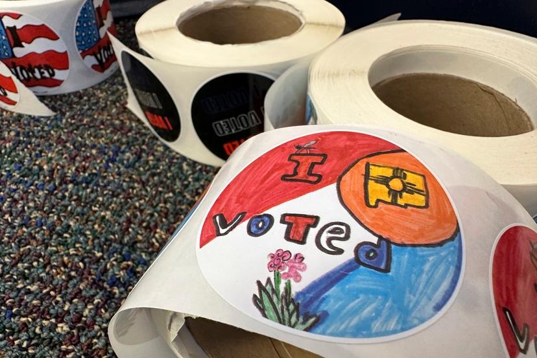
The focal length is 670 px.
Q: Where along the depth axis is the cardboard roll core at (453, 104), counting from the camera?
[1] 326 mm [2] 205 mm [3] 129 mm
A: 1
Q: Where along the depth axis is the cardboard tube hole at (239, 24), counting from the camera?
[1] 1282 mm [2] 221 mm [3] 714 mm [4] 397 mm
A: 4
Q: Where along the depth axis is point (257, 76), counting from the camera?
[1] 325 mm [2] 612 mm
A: 1
